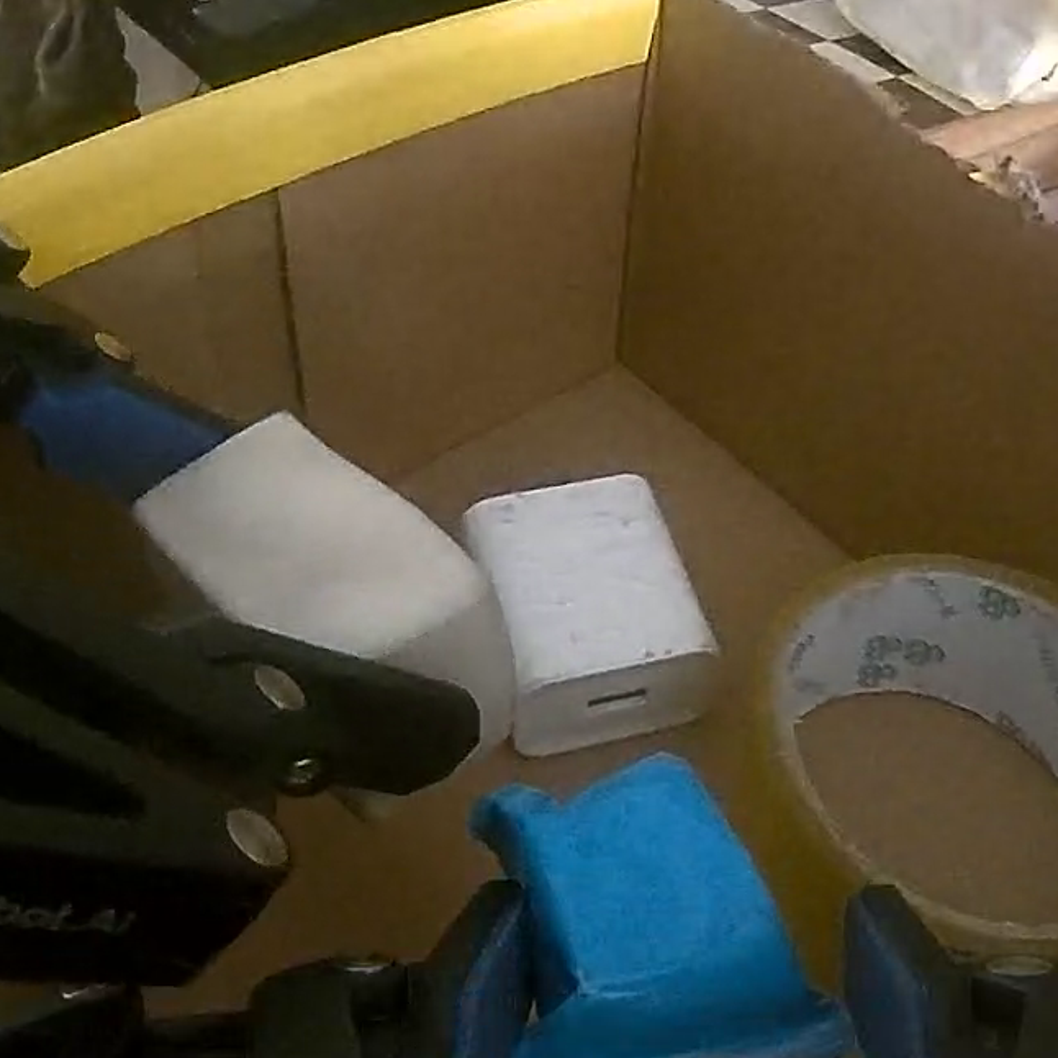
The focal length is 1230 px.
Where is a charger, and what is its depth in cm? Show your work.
Position in the image: (587, 598)
Edges: (563, 486), (626, 737)
Span in pixels = √((626 - 563)² + (737 - 486)²) = 259 px
Real span ≈ 5.5 cm
Depth = focal length × real span / span in pixels = 1230 × 5.5 / 259 = 26.1 cm
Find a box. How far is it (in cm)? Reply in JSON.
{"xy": [1053, 271], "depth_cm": 20.4}
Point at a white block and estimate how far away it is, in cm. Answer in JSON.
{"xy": [308, 557], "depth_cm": 16.1}
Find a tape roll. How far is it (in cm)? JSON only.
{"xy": [988, 754], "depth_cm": 25.9}
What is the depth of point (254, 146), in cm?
20.3
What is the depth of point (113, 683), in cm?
10.7
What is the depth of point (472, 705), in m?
0.17
